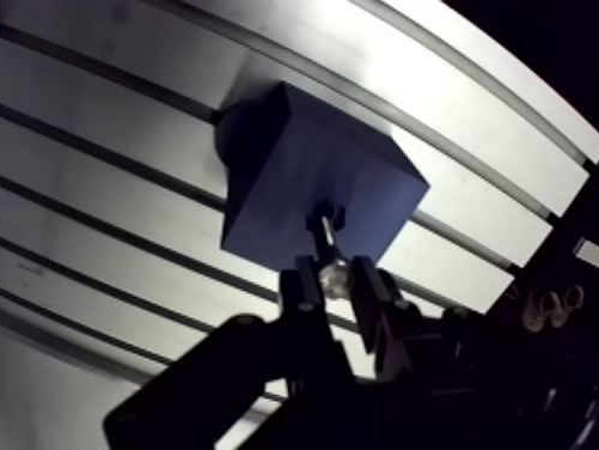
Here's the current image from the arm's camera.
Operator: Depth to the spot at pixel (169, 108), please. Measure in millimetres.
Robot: 250 mm
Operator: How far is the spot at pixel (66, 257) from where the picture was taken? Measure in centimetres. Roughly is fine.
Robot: 29 cm
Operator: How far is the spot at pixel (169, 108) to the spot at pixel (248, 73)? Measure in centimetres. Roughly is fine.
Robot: 5 cm
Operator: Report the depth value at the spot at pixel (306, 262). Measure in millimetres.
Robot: 170 mm
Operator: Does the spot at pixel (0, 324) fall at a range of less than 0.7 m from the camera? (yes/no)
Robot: yes
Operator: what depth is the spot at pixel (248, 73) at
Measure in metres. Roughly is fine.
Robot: 0.24 m
